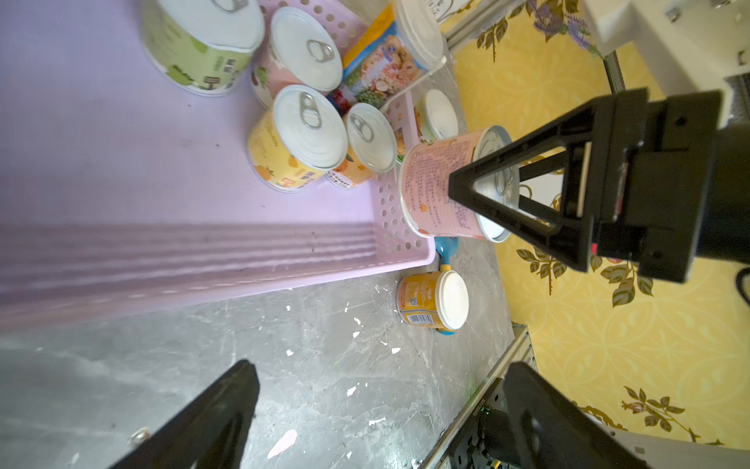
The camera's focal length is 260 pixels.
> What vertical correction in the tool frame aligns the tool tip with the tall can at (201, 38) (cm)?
11.7 cm up
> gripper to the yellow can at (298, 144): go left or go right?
Left
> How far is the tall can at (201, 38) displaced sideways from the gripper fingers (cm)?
12.4 cm left
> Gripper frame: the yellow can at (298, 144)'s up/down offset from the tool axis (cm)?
4.7 cm up
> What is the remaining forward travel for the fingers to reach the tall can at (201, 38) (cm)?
16.0 cm
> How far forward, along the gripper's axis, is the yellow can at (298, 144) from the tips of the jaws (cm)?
16.7 cm
